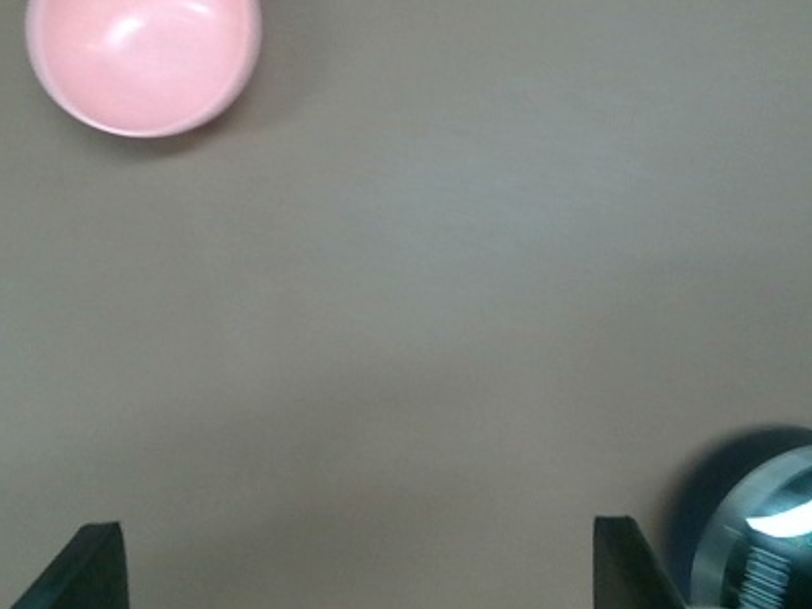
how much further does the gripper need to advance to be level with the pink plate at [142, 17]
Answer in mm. 371 millimetres or so.
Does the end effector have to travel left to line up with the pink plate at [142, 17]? yes
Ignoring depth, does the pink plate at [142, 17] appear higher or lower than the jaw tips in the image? The pink plate at [142, 17] is higher in the image.
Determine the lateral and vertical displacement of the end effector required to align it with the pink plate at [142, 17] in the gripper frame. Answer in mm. It's 161 millimetres left and 166 millimetres up.
